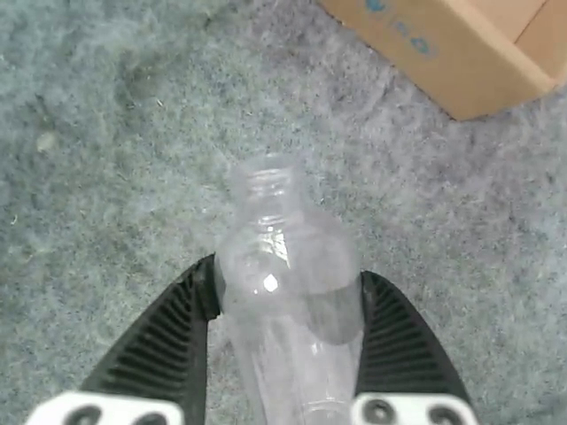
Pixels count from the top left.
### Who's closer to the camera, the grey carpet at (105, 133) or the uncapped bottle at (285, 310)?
uncapped bottle

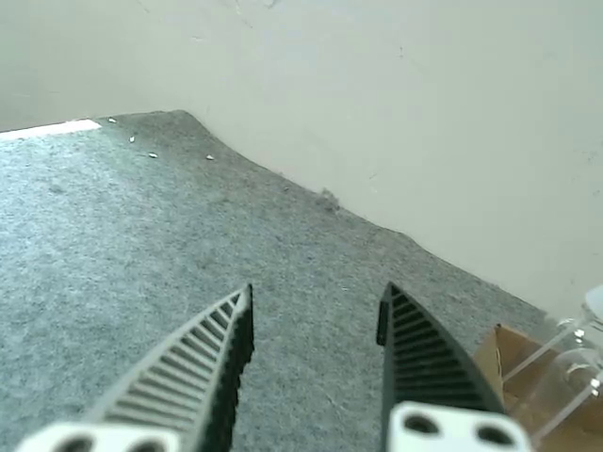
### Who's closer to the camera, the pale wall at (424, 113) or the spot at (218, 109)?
pale wall at (424, 113)

